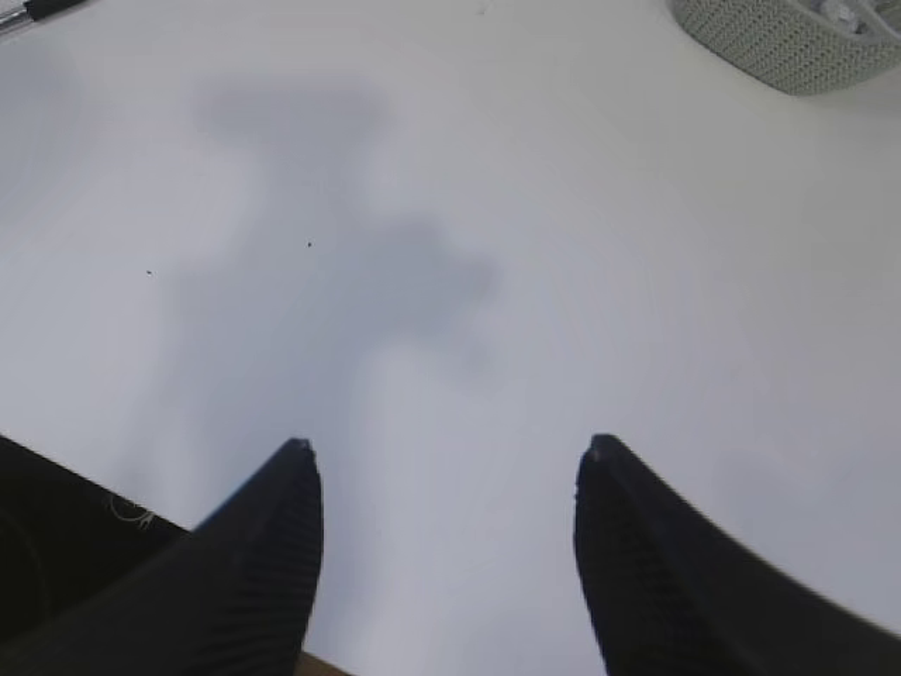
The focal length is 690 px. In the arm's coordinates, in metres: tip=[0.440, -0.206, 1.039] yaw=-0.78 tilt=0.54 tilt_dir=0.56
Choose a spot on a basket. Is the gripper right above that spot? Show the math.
Basket: pixel (783, 42)
Where the gripper would land: (374, 404)
Error right in the image ≈ 0.232 m
Error up in the image ≈ 0.204 m
Image right, in the arm's axes = (cos(yaw), sin(yaw)) = (cos(-0.78), sin(-0.78)) = (0.711, -0.703)
Image up, in the arm's axes = (-sin(yaw), cos(yaw)) = (0.703, 0.711)
Move = error right × image right + error up × image up = 0.232 × (0.711, -0.703) + 0.204 × (0.703, 0.711) = (0.308, -0.018) m
Goal = tip + move = (0.440, -0.206) + (0.308, -0.018) = (0.748, -0.224) m
Length of the move = √(0.308² + (-0.018)²) = 0.309 m
Lined up (within 0.02 m)? 0.309 ≥ 0.02, so no
